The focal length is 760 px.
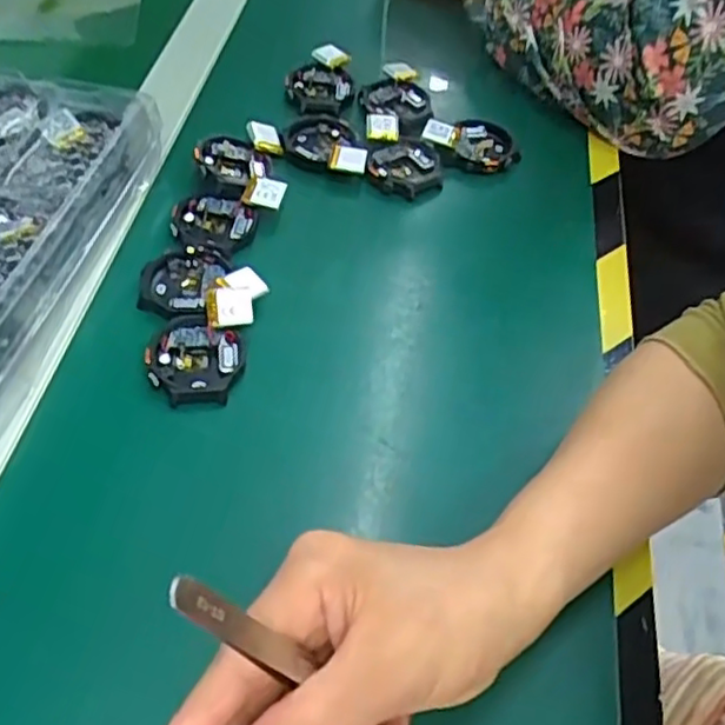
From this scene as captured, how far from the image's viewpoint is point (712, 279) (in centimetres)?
70.7

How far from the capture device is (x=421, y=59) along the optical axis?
0.682 m

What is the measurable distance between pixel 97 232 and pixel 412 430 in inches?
8.31

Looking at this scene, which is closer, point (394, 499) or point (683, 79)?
point (394, 499)

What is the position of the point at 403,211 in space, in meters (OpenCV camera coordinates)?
(0.026, -0.096, 0.485)

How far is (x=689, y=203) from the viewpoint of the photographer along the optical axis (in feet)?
1.984

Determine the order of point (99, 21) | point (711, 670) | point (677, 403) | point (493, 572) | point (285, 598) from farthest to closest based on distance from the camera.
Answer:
point (99, 21) → point (711, 670) → point (677, 403) → point (493, 572) → point (285, 598)

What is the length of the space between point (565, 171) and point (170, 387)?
312mm

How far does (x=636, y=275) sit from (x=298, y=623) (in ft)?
1.761

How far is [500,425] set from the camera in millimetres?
416

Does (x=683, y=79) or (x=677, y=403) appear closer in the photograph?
(x=677, y=403)

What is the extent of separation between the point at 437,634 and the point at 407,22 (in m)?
0.570

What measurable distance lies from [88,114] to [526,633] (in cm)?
37.7

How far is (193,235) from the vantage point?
0.448 m

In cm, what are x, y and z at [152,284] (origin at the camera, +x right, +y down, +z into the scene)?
(-11.8, -4.4, 42.9)

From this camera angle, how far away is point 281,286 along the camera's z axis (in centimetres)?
43.2

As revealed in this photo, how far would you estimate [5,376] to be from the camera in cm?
37.8

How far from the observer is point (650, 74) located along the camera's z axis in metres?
0.492

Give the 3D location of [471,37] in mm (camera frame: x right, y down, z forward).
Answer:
(94, -282, 661)

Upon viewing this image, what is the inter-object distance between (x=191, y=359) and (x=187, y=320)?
0.074 feet

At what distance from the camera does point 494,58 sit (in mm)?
596

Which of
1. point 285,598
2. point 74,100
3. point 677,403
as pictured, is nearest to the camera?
point 285,598

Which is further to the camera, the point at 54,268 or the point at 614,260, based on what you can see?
the point at 614,260
